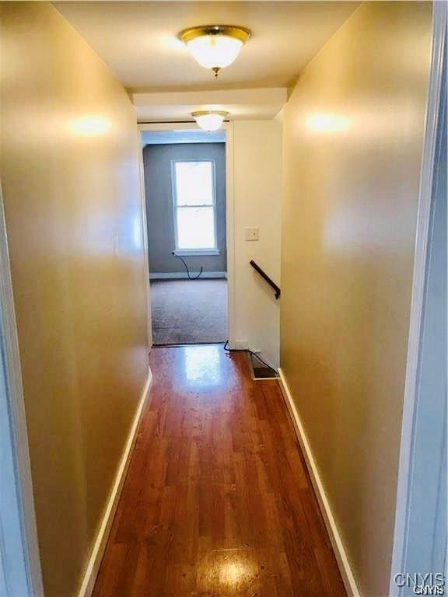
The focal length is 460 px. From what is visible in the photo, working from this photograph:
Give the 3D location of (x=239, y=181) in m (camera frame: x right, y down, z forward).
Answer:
(0.13, -1.01, 3.95)

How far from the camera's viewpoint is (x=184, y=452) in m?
2.70

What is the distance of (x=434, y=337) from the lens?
1.03 meters

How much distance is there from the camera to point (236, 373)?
12.5 feet

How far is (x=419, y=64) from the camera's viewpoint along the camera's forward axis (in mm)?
1049

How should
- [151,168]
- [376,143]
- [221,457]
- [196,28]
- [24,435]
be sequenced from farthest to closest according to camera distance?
1. [151,168]
2. [221,457]
3. [196,28]
4. [376,143]
5. [24,435]

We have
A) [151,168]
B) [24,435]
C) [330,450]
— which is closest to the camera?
[24,435]

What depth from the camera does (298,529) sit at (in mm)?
2076

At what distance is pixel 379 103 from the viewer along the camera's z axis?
1320 mm

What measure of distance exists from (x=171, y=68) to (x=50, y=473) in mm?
1889

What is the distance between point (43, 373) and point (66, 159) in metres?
0.73

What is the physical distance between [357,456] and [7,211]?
1359 mm

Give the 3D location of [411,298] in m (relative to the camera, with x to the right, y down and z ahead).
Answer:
(0.45, 0.00, 1.10)

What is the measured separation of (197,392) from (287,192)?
63.3 inches

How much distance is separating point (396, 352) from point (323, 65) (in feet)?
4.43

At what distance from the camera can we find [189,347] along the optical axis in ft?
14.5

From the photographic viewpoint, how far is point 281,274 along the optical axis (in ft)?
11.2

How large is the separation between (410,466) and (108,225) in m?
1.65

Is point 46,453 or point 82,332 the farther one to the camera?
point 82,332

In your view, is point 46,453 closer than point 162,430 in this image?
Yes

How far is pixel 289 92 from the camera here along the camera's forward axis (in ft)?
9.29

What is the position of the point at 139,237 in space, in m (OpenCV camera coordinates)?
(-0.60, -0.43, 3.26)

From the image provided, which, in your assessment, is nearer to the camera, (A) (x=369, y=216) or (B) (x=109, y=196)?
(A) (x=369, y=216)
